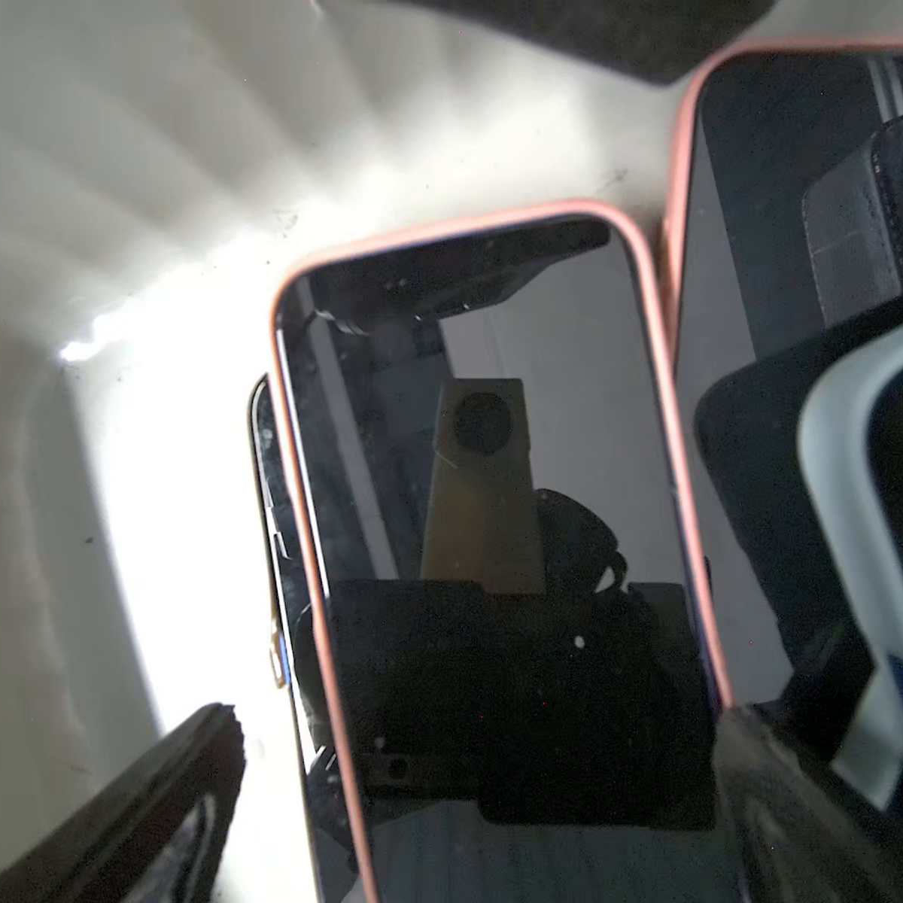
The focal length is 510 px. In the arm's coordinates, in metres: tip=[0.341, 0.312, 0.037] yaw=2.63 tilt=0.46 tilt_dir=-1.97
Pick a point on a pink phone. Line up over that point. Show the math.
Pink phone: at (530, 537)
Where the gripper would land: (491, 707)
Error right in the image ~ 0.008 m
Error up in the image ~ 0.033 m
Image right, in the arm's axes = (cos(yaw), sin(yaw)) = (cos(2.63), sin(2.63)) = (-0.872, 0.490)
Image up, in the arm's axes = (-sin(yaw), cos(yaw)) = (-0.490, -0.872)
Move = error right * image right + error up * image up = 0.008 * (-0.872, 0.490) + 0.033 * (-0.490, -0.872) = (-0.023, -0.025) m
Target = tip + move = (0.341, 0.312) + (-0.023, -0.025) = (0.318, 0.287) m
Distance to move = sqrt((-0.023)**2 + (-0.025)**2) = 0.034 m
Already lined up (within 0.02 m)? 0.034 >= 0.02, so no
